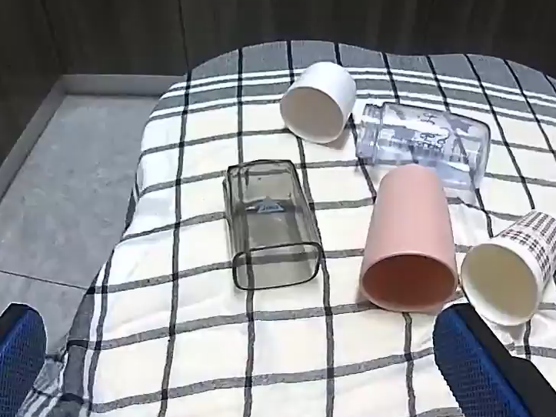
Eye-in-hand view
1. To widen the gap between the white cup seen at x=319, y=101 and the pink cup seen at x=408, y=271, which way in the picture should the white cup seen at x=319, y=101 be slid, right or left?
left
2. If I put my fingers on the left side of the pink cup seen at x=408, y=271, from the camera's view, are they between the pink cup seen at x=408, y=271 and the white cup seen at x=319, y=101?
yes
